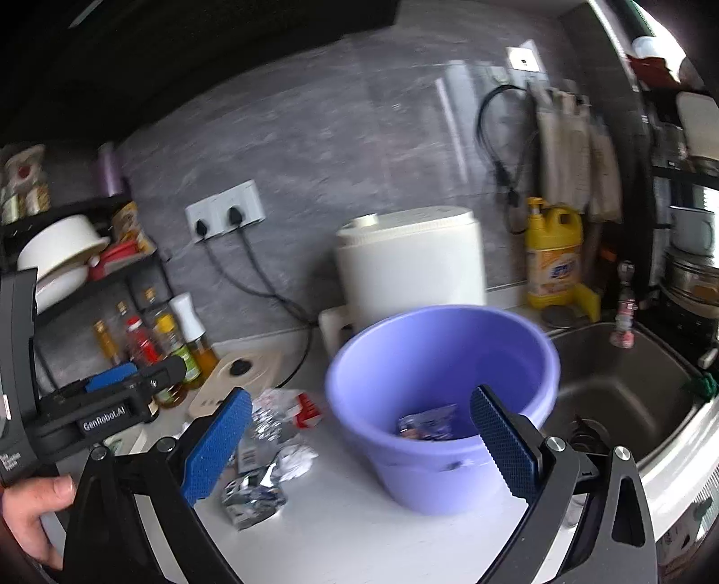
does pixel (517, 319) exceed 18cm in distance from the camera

Yes

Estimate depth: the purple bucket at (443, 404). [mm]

333mm

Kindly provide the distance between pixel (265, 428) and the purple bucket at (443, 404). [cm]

24.1cm

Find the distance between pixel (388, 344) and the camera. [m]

0.298m

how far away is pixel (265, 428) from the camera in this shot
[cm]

33.6cm

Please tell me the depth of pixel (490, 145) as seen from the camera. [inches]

17.4in

